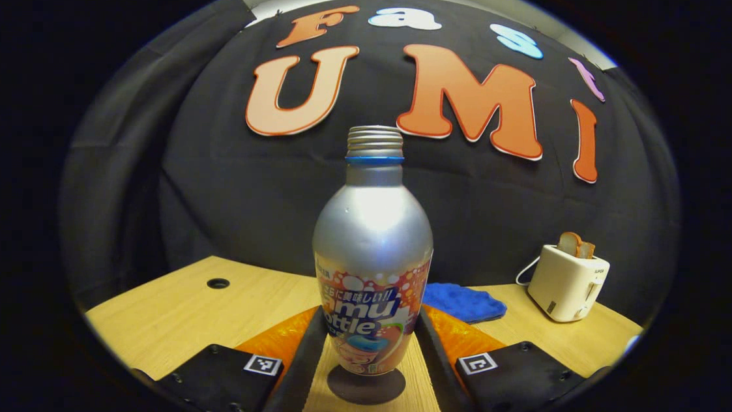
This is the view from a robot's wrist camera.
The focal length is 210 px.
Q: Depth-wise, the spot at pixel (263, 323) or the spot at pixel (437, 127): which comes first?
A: The spot at pixel (263, 323).
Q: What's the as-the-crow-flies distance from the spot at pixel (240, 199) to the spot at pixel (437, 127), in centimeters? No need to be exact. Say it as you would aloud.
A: Forty-seven centimetres.
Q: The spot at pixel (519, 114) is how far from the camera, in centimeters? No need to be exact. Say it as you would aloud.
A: Thirty-six centimetres.
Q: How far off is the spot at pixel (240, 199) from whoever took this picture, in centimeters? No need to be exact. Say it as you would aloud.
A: Forty-three centimetres.
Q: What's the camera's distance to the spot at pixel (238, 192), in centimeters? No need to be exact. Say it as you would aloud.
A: Forty-three centimetres.
